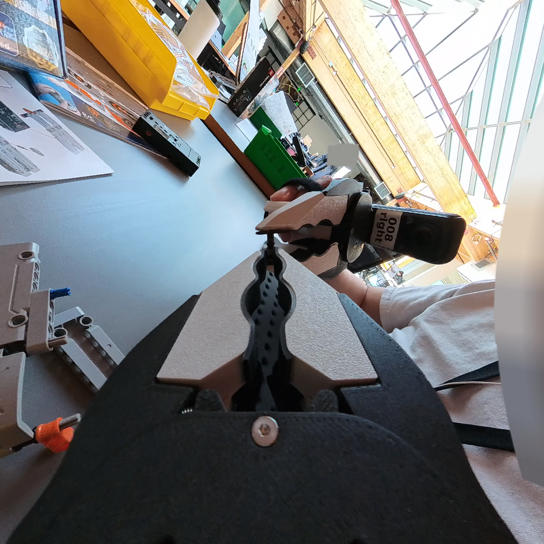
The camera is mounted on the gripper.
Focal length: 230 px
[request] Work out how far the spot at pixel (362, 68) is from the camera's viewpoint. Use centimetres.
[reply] I'd estimate 499.4 centimetres.
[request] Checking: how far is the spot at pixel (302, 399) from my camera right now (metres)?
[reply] Looks like 0.259 metres.
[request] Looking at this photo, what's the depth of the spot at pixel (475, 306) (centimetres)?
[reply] Looks like 31.0 centimetres.
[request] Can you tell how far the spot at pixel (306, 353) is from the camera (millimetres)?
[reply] About 71 millimetres.
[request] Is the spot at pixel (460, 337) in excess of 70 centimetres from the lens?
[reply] no
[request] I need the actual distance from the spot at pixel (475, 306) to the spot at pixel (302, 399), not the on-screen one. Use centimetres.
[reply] Roughly 26.6 centimetres.
